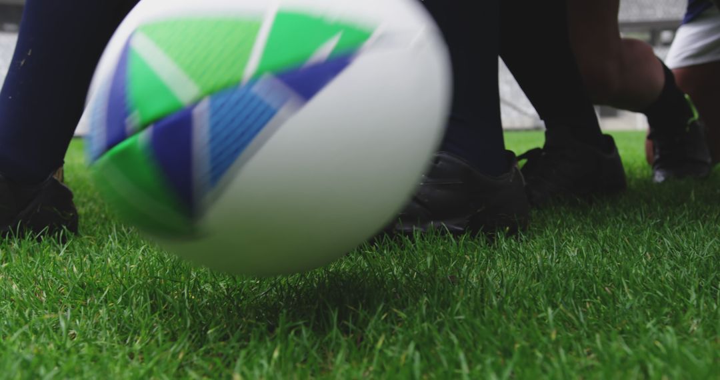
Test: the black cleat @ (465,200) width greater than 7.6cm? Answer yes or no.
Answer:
Yes.
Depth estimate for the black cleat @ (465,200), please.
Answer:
Approx. 132.8cm.
